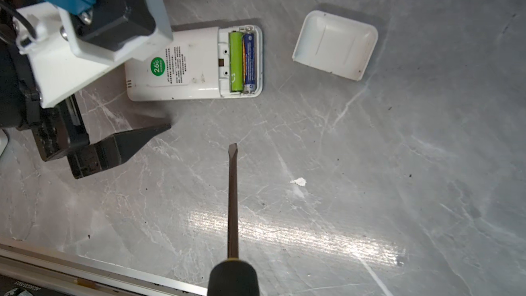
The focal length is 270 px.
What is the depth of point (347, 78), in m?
0.21
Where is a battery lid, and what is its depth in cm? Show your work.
Position in the image: (337, 41)
Edge pixels: (300, 33), (371, 55)
Size in the image = √((371 − 300)² + (55 − 33)²) = 74 px
Physical size ≈ 5.6 cm
Depth = focal length × physical size / size in the image = 270 × 5.6 / 74 = 20.4 cm
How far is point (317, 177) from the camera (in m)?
0.23
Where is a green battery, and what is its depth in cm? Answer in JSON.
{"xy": [235, 36], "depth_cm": 22.2}
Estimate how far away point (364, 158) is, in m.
0.22
